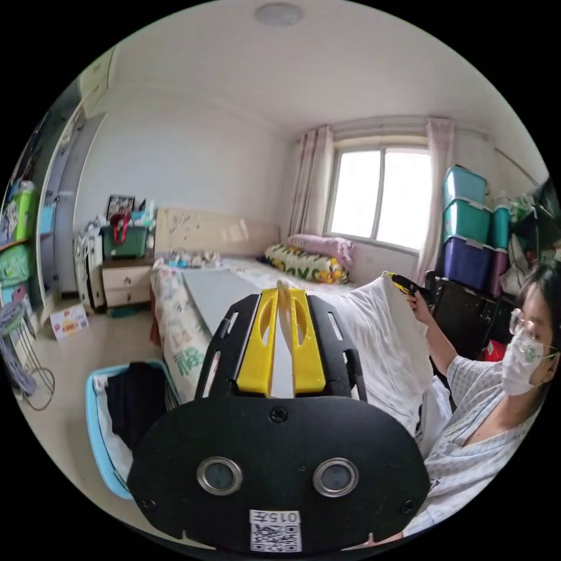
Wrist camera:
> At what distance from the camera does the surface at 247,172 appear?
Approximately 276.7 cm.
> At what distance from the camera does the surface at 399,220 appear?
Approximately 227.7 cm.
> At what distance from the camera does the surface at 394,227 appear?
Approximately 236.5 cm.
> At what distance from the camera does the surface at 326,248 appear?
Approximately 239.2 cm.
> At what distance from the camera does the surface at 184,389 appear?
Approximately 44.0 cm.
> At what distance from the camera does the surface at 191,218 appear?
Approximately 239.7 cm.
